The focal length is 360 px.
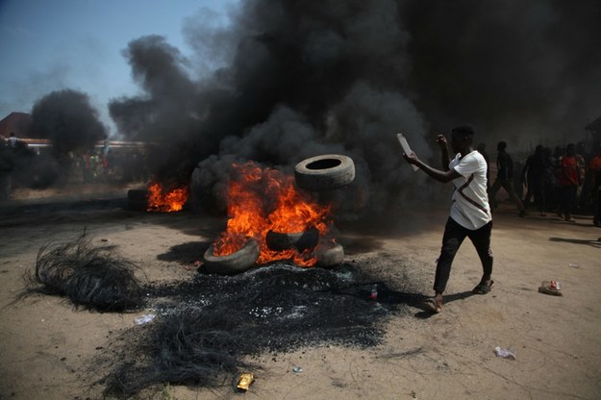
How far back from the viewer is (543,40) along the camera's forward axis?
1631 cm

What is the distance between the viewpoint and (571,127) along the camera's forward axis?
2911 cm

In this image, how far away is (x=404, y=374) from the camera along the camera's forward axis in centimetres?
345

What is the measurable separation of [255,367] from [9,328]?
3149mm

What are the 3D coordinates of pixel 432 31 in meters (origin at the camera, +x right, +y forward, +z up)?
(5.80, 15.97, 7.43)

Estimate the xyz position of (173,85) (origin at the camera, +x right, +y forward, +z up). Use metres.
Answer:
(-7.35, 21.00, 6.65)

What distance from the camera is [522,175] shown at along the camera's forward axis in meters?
14.0

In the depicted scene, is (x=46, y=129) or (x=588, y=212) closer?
(x=588, y=212)

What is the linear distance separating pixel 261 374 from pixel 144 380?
3.43ft

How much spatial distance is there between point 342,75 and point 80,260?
11.4m

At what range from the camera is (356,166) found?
37.3ft

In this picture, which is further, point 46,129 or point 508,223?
point 46,129

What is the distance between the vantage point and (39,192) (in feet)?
62.8

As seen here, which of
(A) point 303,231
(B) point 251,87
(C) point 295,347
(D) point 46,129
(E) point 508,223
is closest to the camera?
(C) point 295,347

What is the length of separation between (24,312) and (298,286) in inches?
145

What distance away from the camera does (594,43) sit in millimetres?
16656

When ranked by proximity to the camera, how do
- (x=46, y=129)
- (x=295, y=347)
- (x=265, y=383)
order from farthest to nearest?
(x=46, y=129)
(x=295, y=347)
(x=265, y=383)

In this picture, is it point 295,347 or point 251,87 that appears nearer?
point 295,347

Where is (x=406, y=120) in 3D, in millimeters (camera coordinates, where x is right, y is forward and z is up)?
(3597, 12336, 2698)

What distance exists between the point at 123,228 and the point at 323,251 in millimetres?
6650

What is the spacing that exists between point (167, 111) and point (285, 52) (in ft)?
27.7

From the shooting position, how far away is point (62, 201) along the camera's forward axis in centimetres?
1634

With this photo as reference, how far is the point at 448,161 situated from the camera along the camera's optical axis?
17.9 feet
